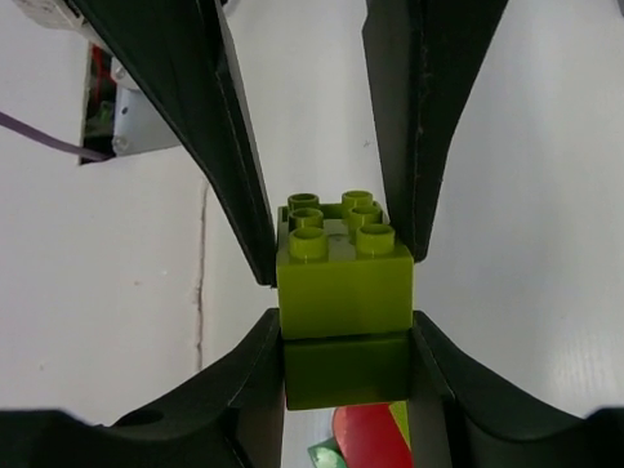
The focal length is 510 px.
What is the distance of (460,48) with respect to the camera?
9.0 centimetres

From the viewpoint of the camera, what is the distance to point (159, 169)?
427 mm

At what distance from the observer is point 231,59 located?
93 millimetres

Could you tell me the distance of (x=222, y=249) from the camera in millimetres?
389

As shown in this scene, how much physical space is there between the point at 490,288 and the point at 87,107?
386 mm

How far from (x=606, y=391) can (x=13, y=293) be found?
1.556ft

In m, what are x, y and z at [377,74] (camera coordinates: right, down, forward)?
(0.016, -0.039, 0.125)

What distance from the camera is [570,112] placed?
12.01 inches

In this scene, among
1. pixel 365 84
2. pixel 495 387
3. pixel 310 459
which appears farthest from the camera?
pixel 365 84

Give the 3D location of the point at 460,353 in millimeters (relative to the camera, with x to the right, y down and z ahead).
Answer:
(31, 25, 104)

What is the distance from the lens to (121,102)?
0.451 m

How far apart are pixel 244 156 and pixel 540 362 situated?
0.822ft

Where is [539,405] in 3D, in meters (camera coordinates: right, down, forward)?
(0.036, 0.027, 0.077)

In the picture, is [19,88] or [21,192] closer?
[21,192]

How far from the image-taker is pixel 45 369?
0.433 meters

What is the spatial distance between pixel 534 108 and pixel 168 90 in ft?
0.941

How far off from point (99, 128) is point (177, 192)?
0.363 ft

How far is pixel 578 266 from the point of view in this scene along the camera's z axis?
285mm

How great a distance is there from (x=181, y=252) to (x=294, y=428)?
0.525 feet

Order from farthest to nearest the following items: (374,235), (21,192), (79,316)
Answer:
(21,192) → (79,316) → (374,235)

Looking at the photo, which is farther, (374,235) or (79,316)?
(79,316)

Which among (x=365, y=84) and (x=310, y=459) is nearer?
(x=310, y=459)

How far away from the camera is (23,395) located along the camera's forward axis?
438 millimetres
